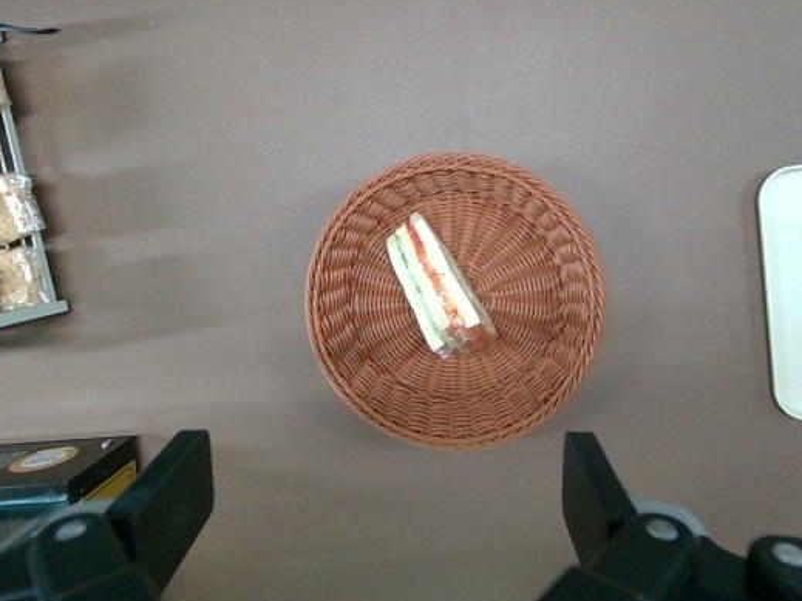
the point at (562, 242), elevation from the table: 38 mm
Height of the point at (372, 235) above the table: 19 mm
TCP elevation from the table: 475 mm
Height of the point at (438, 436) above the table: 50 mm
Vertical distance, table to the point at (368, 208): 41 mm
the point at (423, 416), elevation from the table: 35 mm
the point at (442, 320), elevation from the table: 98 mm
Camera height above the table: 634 mm
